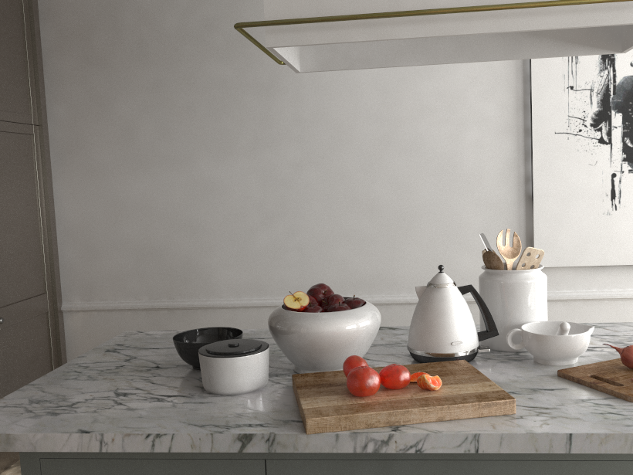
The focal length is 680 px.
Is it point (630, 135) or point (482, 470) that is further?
point (630, 135)

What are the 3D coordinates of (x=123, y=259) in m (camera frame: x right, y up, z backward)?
(-0.93, -0.11, -3.33)

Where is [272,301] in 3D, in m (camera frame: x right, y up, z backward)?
(-0.21, -0.30, -3.24)

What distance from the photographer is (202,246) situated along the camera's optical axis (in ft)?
10.7

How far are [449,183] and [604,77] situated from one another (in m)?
0.79

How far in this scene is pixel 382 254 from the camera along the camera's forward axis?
3.16m

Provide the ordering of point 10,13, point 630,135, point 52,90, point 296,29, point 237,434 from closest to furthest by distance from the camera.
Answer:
point 237,434 < point 296,29 < point 630,135 < point 10,13 < point 52,90

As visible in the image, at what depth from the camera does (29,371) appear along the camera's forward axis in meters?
3.15

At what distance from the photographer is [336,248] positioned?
10.4 feet

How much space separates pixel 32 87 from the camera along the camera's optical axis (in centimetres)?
324

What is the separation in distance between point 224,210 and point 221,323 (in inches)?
21.3

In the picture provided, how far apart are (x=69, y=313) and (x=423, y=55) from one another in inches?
90.8

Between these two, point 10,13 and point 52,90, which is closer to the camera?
point 10,13

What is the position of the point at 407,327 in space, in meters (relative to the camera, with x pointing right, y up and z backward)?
(0.28, -0.27, -2.05)

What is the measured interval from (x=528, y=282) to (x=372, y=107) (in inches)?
62.7

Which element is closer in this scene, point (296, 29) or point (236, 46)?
point (296, 29)

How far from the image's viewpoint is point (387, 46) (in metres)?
1.90

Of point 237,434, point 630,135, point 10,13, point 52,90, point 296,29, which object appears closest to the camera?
point 237,434

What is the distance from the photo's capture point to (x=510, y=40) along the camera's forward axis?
6.07ft

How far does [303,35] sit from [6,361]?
218 centimetres

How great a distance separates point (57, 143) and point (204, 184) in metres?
0.75

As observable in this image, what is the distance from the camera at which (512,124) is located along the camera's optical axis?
3.02 meters

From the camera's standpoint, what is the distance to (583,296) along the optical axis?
3.03 meters
